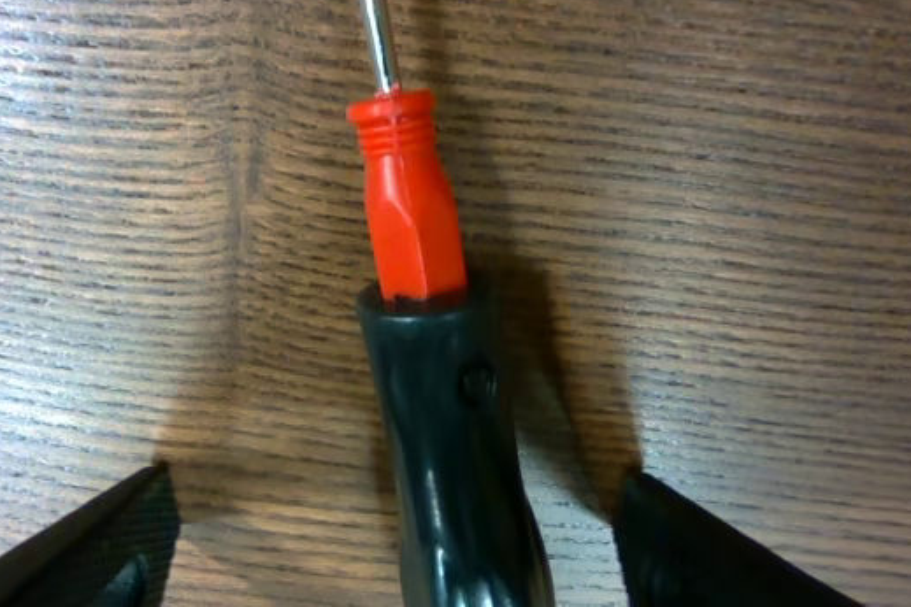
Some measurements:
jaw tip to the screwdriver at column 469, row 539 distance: 0.023 m.
